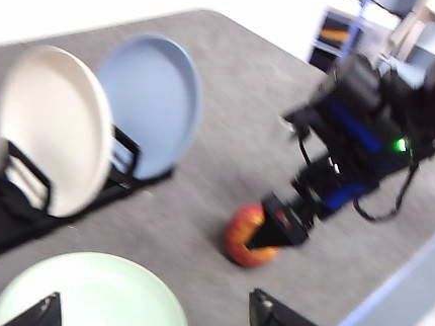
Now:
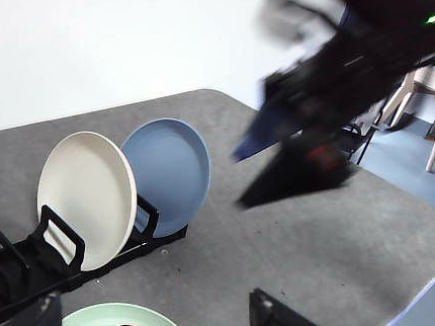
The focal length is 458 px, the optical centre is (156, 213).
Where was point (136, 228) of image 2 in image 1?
[115, 167]
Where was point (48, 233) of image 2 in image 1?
[12, 171]
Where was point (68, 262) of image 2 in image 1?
[36, 205]
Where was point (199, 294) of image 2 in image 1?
[186, 242]
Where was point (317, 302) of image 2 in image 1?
[317, 252]
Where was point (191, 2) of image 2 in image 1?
out of view
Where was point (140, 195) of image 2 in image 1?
[119, 129]
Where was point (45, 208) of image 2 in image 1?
[8, 142]
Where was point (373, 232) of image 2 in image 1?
hidden
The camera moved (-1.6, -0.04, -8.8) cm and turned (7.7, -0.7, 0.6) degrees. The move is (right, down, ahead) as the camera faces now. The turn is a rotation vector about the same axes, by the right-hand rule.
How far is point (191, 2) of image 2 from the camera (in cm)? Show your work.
In image 1: out of view, so can't triangulate
Depth by eye ≈ 113.8 cm
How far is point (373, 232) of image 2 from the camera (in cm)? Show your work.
In image 1: hidden, so can't triangulate
Depth by eye ≈ 87.5 cm
